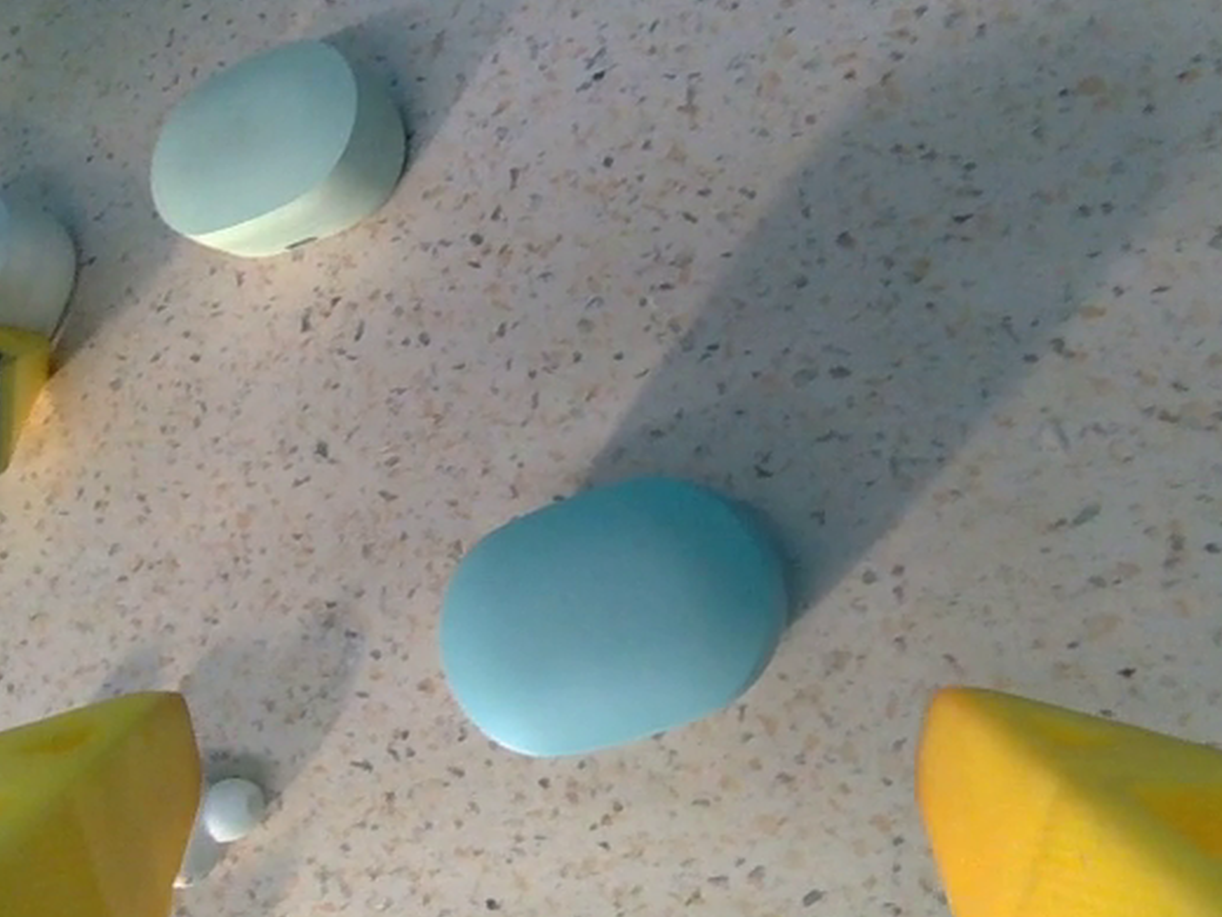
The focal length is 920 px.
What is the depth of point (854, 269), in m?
0.167
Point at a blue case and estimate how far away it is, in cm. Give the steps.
Location: (609, 612)
Endpoints: (442, 671), (783, 558)
Size in the image = √((783 - 442)² + (671 - 558)²) = 359 px
True size ≈ 6.1 cm
Distance from the camera = focal length × true size / size in the image = 920 × 6.1 / 359 = 15.6 cm
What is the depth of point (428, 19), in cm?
21.9
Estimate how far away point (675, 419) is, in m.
0.176
